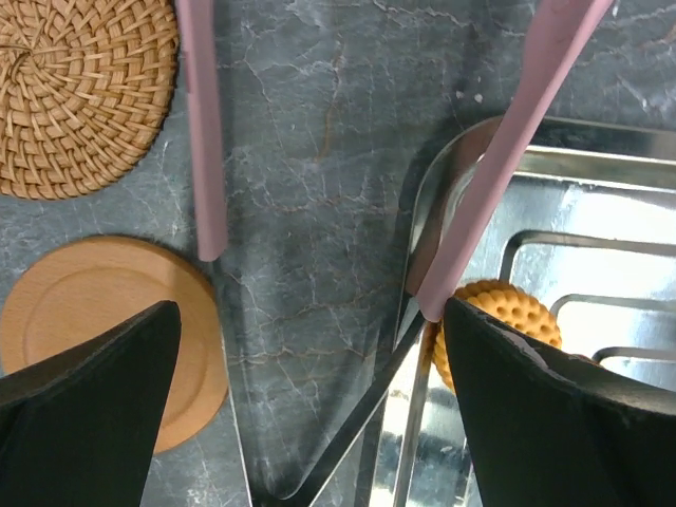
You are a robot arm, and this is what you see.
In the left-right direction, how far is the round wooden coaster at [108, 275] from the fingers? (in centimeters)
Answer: Left 7.5 centimetres.
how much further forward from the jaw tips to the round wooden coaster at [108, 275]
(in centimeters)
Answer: 2.1 centimetres.
